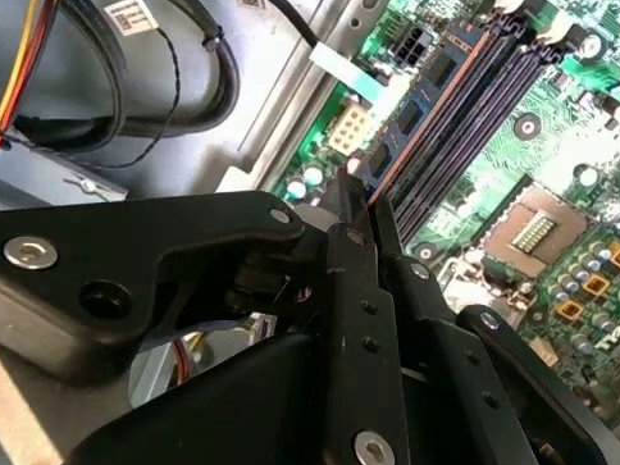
<question>How far back from the lens is the spot at <588, 390>? Report lengths in centimetres.</question>
<answer>28.8</answer>
<question>From this vantage point, how far off is the spot at <527, 461>? Report lengths in centimetres.</question>
<answer>7.1</answer>
<question>need distance the spot at <35, 10> to the spot at <519, 405>
Report lengths in centimetres.</question>
<answer>18.4</answer>
<question>Does the spot at <519, 405> lie farther from the camera than the spot at <35, 10>?</question>
<answer>no</answer>
<question>Which is the more distant of the spot at <147, 155> and the spot at <23, 42>?</question>
<answer>spot at <147, 155></answer>
<question>the depth at the spot at <200, 174>? Report lengths in centimetres.</question>
<answer>24.7</answer>
